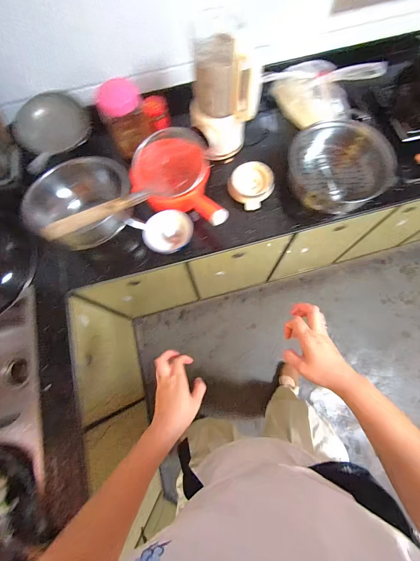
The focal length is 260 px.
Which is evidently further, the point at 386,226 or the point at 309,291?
the point at 309,291

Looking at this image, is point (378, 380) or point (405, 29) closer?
point (405, 29)

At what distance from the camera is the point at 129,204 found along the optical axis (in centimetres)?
61.6

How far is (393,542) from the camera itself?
217 millimetres

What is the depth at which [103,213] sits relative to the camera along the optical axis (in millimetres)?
558

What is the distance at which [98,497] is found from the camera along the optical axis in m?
0.38

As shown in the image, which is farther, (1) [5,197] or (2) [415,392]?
(2) [415,392]

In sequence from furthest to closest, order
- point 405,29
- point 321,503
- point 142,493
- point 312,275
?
1. point 312,275
2. point 405,29
3. point 142,493
4. point 321,503

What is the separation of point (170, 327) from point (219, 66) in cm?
116.2

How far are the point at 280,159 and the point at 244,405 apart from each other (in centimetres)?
111.9

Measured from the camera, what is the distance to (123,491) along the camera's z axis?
1.253ft

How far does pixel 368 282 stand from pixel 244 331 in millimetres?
741

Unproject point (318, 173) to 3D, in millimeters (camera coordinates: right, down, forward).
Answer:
(324, -322, 772)

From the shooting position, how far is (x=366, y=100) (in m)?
0.85

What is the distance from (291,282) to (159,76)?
44.73 inches

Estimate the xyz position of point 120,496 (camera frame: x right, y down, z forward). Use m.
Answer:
(-0.126, 0.302, 0.379)

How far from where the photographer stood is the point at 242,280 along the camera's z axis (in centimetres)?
147.0

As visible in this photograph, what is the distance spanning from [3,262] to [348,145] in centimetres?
108.3

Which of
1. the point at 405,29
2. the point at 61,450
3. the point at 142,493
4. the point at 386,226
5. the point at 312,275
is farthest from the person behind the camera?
the point at 312,275

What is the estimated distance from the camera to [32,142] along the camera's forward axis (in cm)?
76.7

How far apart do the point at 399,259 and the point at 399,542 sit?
1.74 meters

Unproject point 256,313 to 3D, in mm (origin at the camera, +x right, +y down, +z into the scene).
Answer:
(257, 178, 1441)

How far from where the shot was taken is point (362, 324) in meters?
1.42
